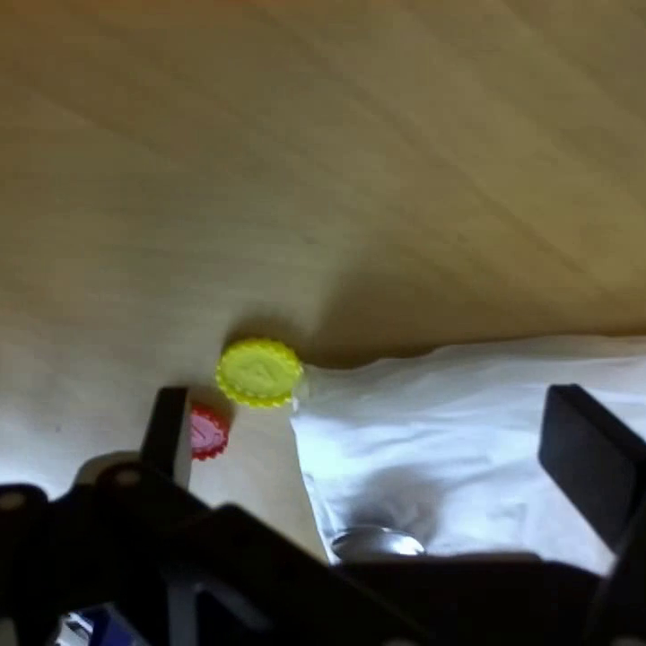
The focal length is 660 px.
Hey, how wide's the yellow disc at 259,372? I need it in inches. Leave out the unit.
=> 1.3
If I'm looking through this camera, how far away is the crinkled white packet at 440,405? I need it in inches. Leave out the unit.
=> 9.6
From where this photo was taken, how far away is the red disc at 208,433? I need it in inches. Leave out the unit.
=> 10.9
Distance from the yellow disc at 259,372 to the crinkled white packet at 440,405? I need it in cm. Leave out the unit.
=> 6.8
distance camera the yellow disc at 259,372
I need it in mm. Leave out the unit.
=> 245
